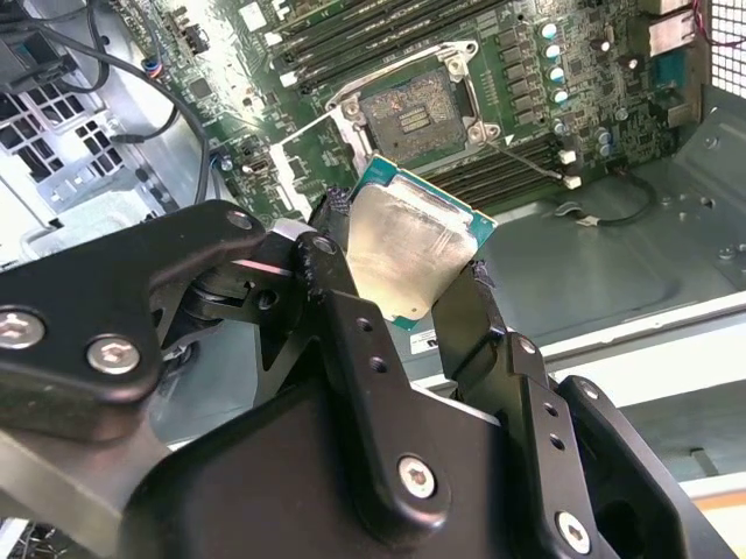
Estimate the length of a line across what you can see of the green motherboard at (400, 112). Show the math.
Actual span ≈ 31.3 cm
Edges: (198, 112), (692, 112)
Span in the image = 692 - 198 = 494 px
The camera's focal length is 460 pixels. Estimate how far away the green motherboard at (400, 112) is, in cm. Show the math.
Distance = focal length * actual span / span in the image = 460 * 31.3 / 494 = 29.1 cm
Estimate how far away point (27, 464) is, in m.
0.06
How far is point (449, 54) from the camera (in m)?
0.28
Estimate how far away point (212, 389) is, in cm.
31.6
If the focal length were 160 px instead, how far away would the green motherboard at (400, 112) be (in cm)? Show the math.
Distance = focal length * actual span / span in the image = 160 * 31.3 / 494 = 10.1 cm
